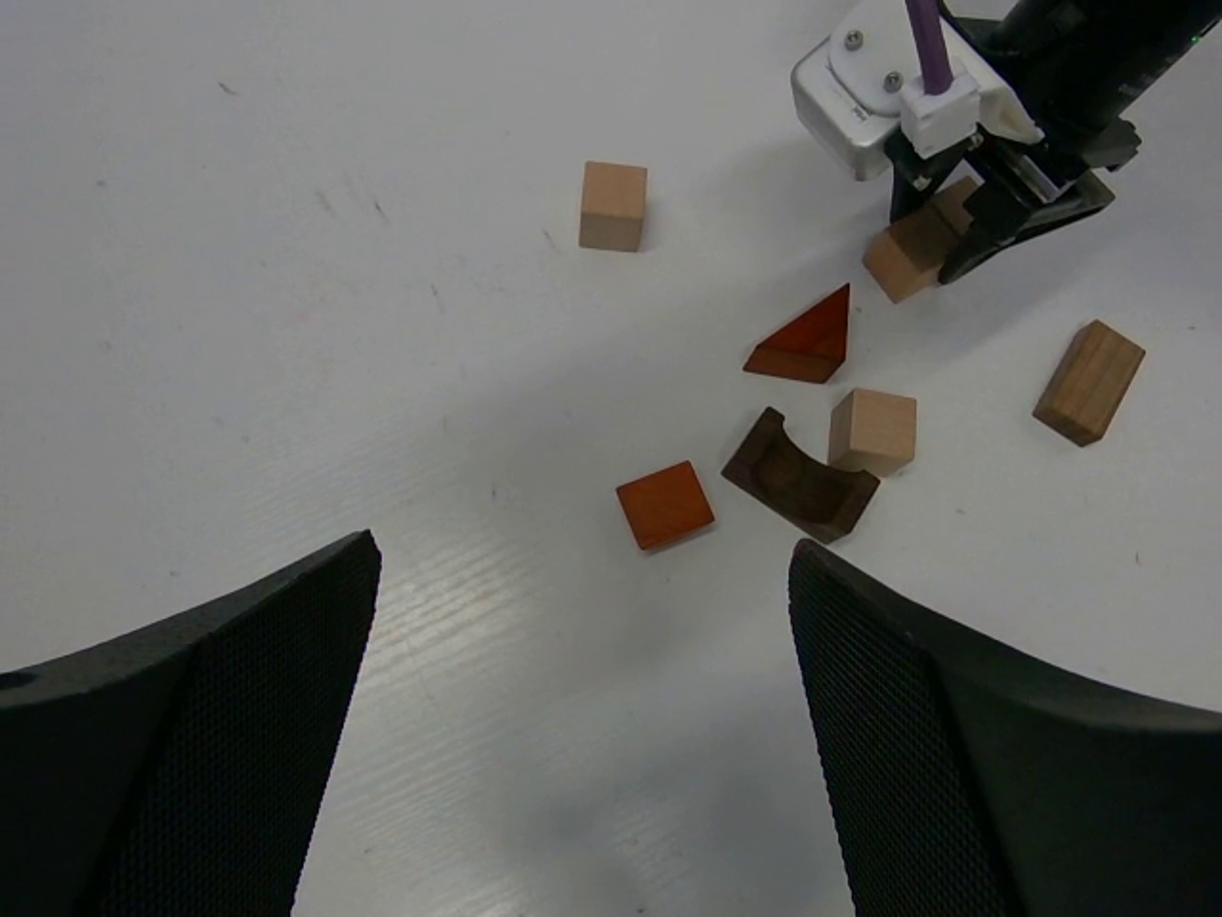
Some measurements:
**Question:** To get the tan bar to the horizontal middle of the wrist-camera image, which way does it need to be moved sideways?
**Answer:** left

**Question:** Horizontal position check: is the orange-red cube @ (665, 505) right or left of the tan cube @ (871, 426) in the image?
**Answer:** left

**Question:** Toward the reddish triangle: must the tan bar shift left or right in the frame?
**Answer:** left

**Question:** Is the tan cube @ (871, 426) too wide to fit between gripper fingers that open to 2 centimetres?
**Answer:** yep

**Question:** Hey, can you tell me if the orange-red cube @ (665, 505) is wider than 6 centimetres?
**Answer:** nope

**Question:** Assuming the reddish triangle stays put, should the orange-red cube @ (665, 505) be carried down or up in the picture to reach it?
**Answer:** up

